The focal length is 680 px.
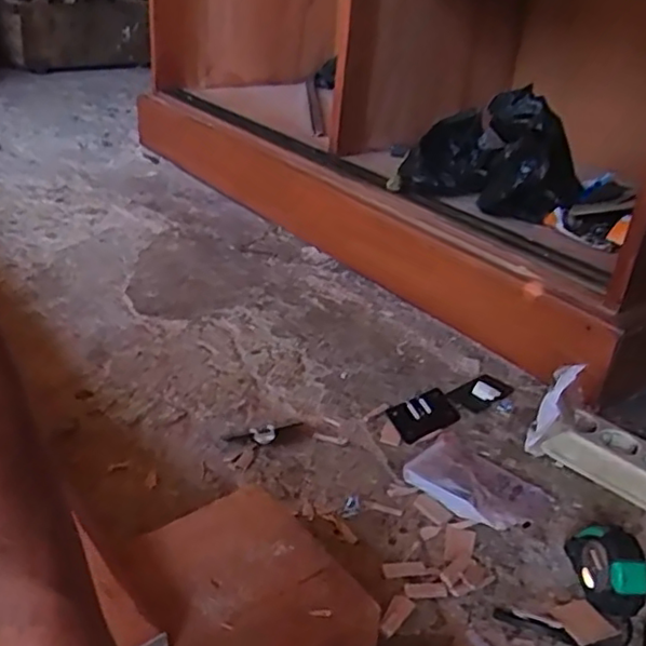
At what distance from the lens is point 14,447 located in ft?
0.826

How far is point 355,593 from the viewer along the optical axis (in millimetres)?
477

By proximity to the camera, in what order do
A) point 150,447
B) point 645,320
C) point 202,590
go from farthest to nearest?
point 645,320 > point 150,447 > point 202,590

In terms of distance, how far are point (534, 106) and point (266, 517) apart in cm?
62.6

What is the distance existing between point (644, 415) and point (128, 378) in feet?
2.032

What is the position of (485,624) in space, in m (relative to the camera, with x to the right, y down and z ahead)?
(0.131, 0.243, 0.542)

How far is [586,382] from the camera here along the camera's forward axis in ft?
2.582

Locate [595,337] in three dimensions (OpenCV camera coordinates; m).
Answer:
(0.315, 0.017, 0.780)

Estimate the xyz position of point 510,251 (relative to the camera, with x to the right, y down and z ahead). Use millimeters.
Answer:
(250, -96, 899)

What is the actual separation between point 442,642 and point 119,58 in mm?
2318

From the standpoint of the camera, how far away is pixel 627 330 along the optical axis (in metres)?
0.773

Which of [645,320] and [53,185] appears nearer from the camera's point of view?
[645,320]

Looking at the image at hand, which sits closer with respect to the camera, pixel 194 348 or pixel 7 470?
pixel 7 470

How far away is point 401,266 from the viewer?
40.20 inches

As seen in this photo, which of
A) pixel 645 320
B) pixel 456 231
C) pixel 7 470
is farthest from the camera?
pixel 456 231

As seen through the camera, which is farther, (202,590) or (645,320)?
(645,320)

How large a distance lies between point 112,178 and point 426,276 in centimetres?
73.5

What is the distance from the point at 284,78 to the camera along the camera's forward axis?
166.1 centimetres

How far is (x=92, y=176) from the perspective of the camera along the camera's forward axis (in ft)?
4.548

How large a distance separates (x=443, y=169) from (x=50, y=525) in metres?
0.917

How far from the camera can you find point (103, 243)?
110.1 centimetres

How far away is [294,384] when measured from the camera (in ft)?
2.671

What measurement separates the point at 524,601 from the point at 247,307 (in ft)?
1.756
